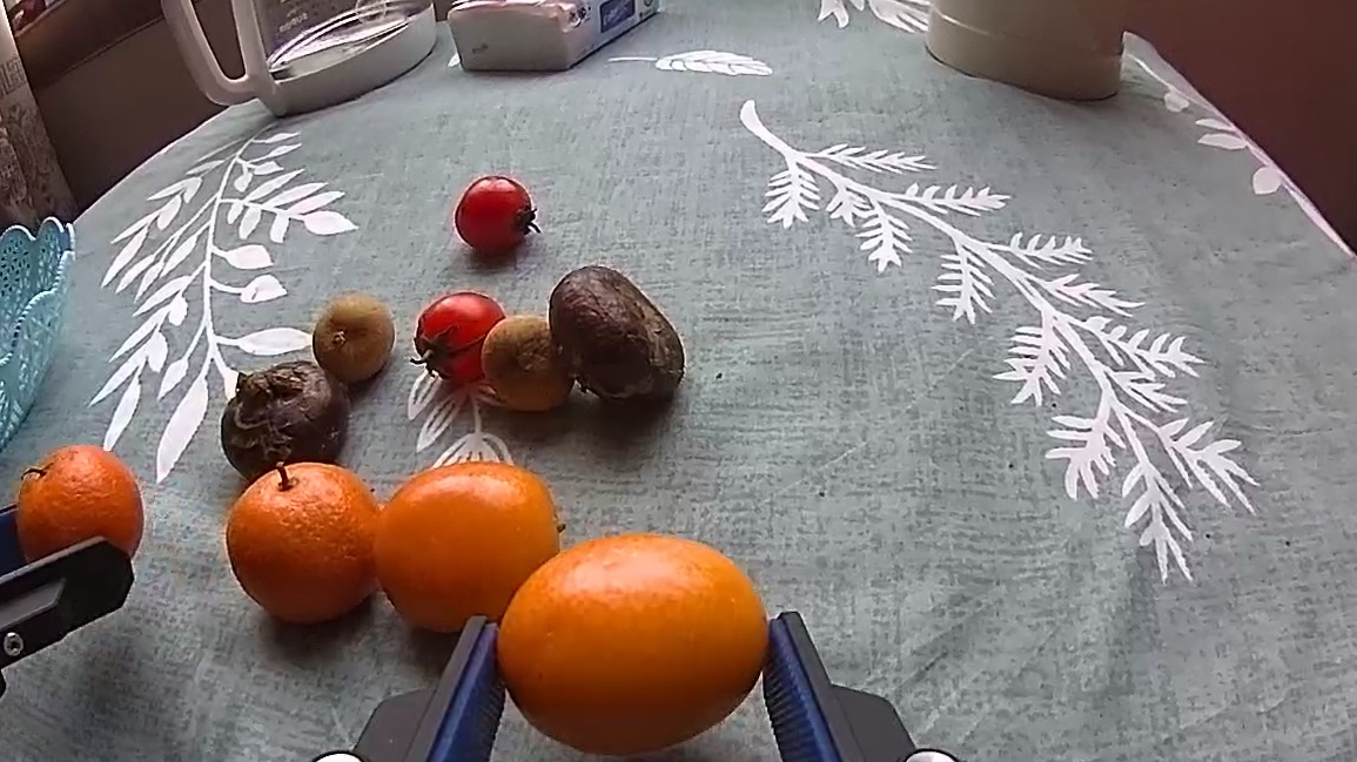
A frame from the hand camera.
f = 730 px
Question: Which of the dark wrinkled fruit seen at (x=617, y=344) or the larger smooth orange seen at (x=630, y=646) has the larger y coordinate if y increases upward in the image?
[A] the larger smooth orange
[B] the dark wrinkled fruit
Answer: [B]

Question: With only the camera's flash as light, would the larger smooth orange seen at (x=630, y=646) receive less flash light than the dark wrinkled fruit seen at (x=617, y=344)?
[A] no
[B] yes
Answer: [A]

Question: If a depth cutoff kept only the closer of the dark wrinkled fruit seen at (x=617, y=344) and the larger smooth orange seen at (x=630, y=646), would the dark wrinkled fruit seen at (x=617, y=344) be kept?
[A] yes
[B] no
Answer: [B]

